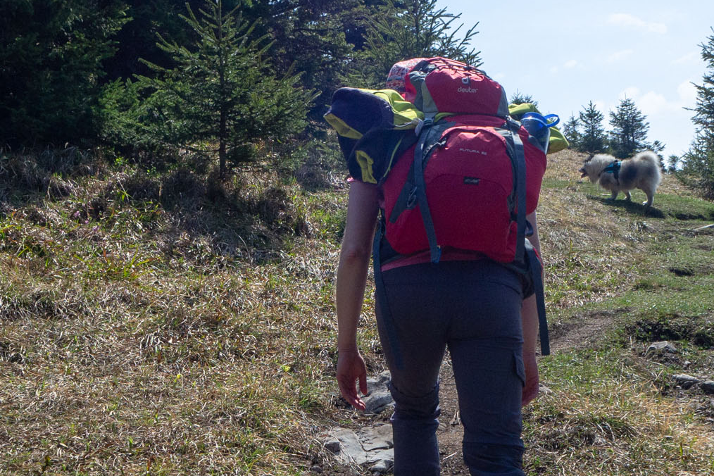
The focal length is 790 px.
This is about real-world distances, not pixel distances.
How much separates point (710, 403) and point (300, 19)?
42.9 ft

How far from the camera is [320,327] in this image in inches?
243

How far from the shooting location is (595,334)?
653 cm

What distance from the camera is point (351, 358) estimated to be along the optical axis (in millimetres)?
2639

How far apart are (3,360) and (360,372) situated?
10.1ft

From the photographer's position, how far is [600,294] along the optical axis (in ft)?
28.3

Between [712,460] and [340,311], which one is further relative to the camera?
[712,460]

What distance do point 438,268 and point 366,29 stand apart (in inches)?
749

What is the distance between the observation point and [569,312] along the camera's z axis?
24.6 feet

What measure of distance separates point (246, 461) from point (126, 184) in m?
5.54

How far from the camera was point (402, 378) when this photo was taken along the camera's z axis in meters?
2.60

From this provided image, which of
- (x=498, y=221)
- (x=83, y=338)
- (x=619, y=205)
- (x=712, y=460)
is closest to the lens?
(x=498, y=221)

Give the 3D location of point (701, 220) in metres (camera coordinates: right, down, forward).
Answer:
(6.43, -0.32, 15.08)

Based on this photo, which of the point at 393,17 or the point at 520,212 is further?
the point at 393,17

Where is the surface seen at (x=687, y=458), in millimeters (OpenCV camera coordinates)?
(1599, 1072, 3842)

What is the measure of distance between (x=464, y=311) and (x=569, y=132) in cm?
2342

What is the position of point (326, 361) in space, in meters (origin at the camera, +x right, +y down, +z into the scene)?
(-0.21, 0.87, 5.50)

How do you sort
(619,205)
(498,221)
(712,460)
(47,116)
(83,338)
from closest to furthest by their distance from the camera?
(498,221), (712,460), (83,338), (47,116), (619,205)

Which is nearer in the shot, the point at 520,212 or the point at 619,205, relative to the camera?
the point at 520,212

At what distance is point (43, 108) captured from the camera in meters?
8.77

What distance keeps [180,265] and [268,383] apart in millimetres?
2835

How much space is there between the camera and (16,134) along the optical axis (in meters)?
8.82

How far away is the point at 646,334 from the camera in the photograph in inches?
251
